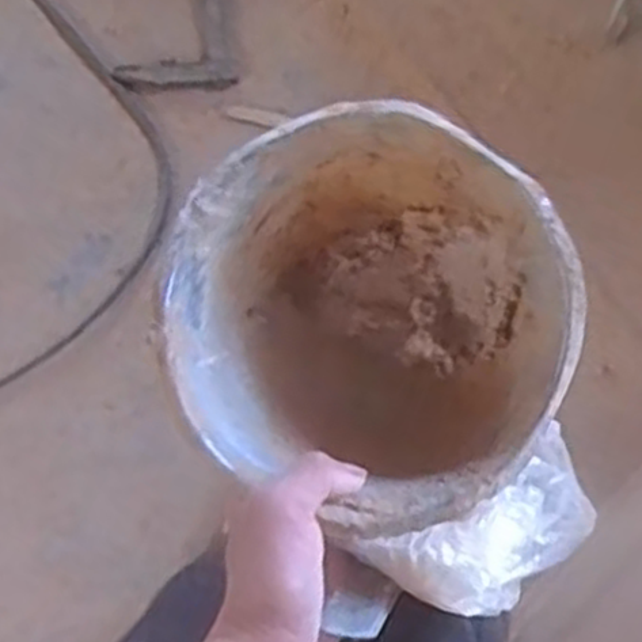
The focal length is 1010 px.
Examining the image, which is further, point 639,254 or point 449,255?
point 639,254

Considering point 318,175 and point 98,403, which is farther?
point 98,403

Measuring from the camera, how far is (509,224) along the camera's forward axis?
0.451m

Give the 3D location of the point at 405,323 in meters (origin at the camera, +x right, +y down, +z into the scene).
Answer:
(0.041, 0.001, 0.484)

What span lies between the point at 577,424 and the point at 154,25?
2.679 ft

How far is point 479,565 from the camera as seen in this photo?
0.399 metres

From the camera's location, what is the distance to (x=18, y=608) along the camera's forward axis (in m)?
1.192

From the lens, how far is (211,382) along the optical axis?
46.1 cm

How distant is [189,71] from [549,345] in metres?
1.073

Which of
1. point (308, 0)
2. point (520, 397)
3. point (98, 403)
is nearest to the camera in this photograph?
point (520, 397)

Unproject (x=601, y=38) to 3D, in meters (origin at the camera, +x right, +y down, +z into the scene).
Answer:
(0.392, -0.394, 1.385)

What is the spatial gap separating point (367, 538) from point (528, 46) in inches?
44.05

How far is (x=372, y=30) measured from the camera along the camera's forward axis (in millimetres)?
1450

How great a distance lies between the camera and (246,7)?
1467 millimetres

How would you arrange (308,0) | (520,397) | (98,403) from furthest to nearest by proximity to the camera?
(308,0) > (98,403) > (520,397)

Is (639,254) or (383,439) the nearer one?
(383,439)

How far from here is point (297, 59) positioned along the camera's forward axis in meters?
1.451

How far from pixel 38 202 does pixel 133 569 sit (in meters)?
0.496

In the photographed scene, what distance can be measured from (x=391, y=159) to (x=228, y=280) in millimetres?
95

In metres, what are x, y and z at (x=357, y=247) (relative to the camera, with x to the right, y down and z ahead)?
(0.018, -0.036, 0.489)

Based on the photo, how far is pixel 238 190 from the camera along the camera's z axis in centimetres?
44.8

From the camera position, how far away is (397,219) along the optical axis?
491mm

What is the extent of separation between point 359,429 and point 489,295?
0.290 feet
